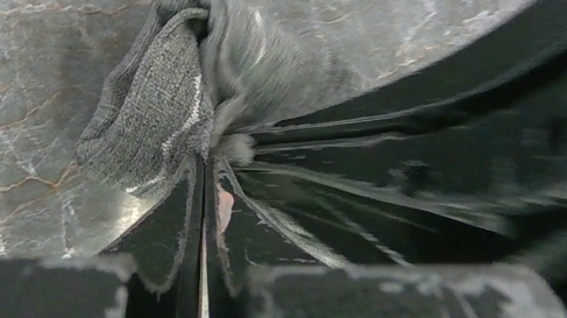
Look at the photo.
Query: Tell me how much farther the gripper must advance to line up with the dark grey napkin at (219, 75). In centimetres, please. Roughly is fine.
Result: 2
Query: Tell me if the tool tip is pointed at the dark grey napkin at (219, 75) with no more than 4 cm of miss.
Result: Yes.
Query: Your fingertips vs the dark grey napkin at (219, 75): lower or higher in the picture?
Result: Lower.
